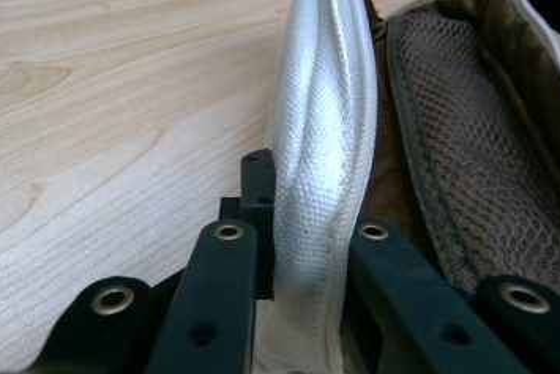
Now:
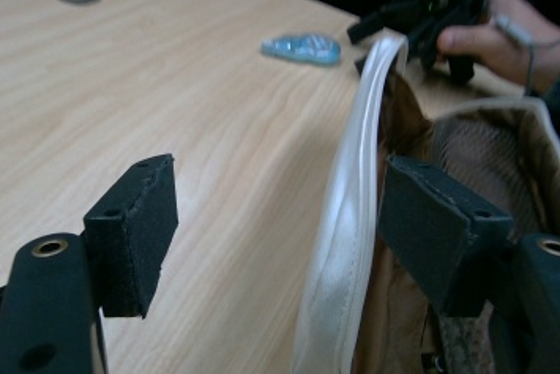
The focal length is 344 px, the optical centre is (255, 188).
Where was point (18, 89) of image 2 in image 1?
[255, 26]
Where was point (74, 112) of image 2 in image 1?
hidden
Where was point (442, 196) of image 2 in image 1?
on the gripper
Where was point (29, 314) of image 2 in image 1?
on the gripper
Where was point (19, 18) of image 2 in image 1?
out of view
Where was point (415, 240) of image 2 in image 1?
on the gripper
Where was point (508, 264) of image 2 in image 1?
on the gripper
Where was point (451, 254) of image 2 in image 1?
on the gripper
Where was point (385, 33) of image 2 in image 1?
out of view
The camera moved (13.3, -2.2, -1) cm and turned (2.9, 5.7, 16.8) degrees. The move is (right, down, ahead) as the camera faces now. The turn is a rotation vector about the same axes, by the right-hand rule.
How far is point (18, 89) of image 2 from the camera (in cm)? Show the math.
In image 1: (255, 26)
Lens distortion: small
Corrected for the turn = (255, 26) rotated by (-2.9, -5.7, -16.8) degrees = (178, 57)
Parallax in x = 178 - 18 = 160 px
Pixels from centre = 178 - 255 = -77 px
Depth = (focal length * move right - pixels from centre * move ahead) / parallax = (344 * 13.3 - (-77) * (-1)) / 160 = (4575.2 - 77) / 160 = 4498.2 / 160 = 28.1 cm
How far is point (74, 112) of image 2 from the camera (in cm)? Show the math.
In image 1: hidden, so can't triangulate
Depth ~ 27.0 cm
